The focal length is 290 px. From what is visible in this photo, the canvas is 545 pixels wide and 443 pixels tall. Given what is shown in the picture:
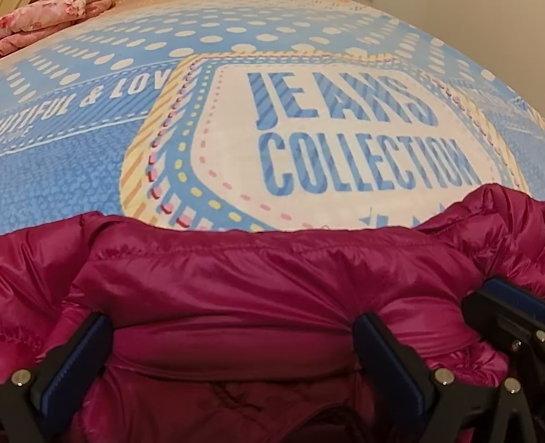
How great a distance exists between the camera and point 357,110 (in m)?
0.212

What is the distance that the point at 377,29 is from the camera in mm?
456

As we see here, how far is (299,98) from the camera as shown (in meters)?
0.218

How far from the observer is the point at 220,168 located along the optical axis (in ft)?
0.528

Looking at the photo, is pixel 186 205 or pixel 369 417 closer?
pixel 369 417

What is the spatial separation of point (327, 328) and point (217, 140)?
0.427 feet

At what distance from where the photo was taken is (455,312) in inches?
4.26

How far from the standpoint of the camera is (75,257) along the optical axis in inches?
3.61

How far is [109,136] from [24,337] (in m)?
0.152

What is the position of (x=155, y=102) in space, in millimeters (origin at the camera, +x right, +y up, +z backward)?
(-93, 100, -209)

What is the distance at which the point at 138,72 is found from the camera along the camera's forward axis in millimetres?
254

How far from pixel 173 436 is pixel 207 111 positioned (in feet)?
0.654

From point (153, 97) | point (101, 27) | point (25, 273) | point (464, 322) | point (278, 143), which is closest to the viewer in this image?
point (25, 273)

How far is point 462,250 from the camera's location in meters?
0.123

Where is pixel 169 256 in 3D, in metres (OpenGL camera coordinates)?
(-0.035, -0.012, -0.094)

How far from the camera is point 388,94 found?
23.9 cm

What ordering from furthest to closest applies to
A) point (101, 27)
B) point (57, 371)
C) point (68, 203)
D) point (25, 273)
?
point (101, 27) → point (68, 203) → point (25, 273) → point (57, 371)

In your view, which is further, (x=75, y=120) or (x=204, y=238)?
(x=75, y=120)

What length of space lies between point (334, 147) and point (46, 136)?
9.17 inches

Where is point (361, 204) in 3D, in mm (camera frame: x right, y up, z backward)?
(50, 9, -156)

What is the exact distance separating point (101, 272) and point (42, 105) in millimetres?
274

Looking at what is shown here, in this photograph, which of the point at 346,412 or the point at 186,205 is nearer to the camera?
the point at 346,412

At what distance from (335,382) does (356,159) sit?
0.133m
